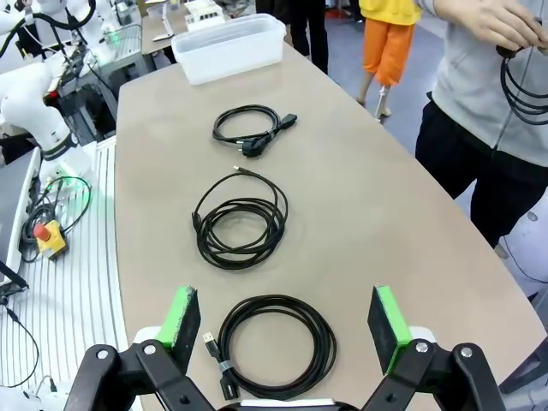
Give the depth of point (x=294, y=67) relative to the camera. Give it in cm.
Roughly 85.0 cm.
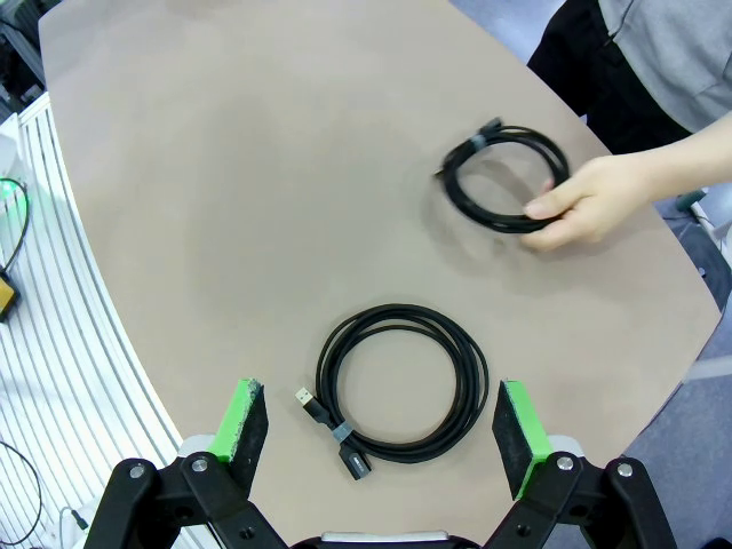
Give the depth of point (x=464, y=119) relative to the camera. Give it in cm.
Roughly 46.1 cm.
